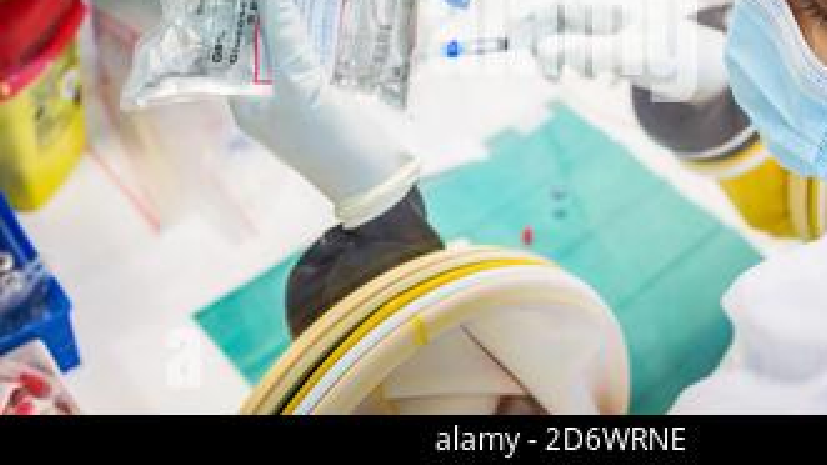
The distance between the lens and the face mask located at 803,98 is 36.0 in.
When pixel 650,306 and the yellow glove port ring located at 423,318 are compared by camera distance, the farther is pixel 650,306.
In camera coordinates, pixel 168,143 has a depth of 46.7 in.
